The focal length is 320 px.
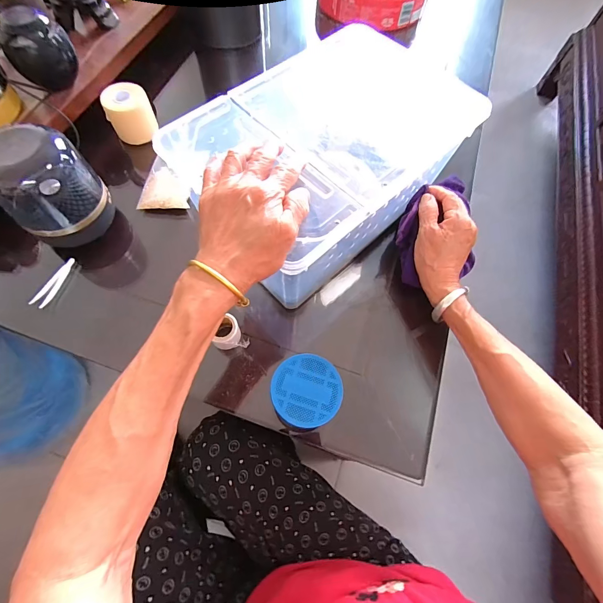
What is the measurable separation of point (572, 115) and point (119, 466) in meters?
1.531

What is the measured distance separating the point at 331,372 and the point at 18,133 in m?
0.426

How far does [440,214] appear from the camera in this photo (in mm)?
394

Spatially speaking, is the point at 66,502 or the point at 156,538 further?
the point at 156,538

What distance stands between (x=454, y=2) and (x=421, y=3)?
265 mm

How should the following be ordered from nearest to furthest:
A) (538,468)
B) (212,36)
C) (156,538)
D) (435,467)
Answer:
(538,468) → (156,538) → (212,36) → (435,467)

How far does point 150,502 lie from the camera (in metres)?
0.238

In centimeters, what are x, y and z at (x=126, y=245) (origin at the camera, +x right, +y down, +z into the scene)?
(-26.6, -8.6, 49.0)

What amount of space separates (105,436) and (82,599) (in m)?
0.089

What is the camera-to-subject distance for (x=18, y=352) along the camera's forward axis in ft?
2.126

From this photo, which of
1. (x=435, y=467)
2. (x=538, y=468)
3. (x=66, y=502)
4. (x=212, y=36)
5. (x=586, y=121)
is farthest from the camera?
(x=586, y=121)

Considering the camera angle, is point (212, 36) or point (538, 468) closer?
point (538, 468)

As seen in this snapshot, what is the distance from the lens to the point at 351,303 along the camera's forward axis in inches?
23.06

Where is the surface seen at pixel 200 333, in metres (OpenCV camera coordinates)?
(-0.074, 0.023, 0.238)

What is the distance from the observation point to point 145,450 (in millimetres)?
224

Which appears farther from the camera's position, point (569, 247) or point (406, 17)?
point (569, 247)

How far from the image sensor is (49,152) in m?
0.367

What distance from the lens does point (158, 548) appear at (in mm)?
337

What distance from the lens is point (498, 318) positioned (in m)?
1.035

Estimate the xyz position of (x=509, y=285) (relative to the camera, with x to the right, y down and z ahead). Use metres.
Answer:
(0.657, -0.052, 1.017)

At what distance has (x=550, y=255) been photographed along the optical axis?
950 millimetres

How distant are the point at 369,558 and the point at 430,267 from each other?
1.145 feet

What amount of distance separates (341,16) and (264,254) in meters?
0.720
